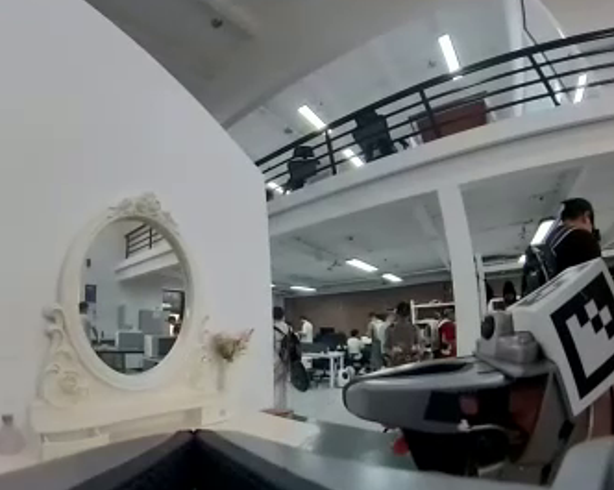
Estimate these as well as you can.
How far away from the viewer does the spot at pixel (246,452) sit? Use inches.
3 in
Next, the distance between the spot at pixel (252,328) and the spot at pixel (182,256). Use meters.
0.53 m
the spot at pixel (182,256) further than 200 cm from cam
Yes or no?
no
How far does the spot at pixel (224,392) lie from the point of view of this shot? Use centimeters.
102 cm
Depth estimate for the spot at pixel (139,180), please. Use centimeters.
97 cm
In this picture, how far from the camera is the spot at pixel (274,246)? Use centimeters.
483 cm
